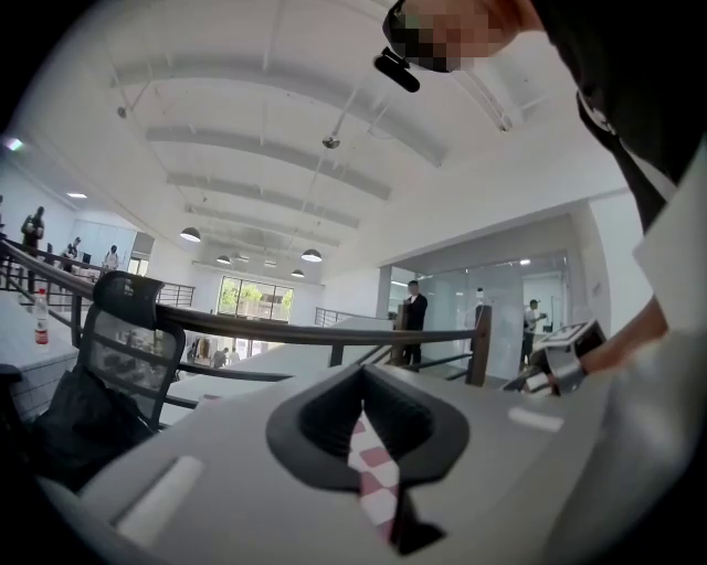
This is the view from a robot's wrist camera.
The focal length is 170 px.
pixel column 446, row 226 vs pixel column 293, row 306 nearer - pixel column 446, row 226
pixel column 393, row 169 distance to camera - 2.7 m
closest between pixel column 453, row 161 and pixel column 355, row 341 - pixel column 355, row 341
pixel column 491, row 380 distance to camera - 2.5 m
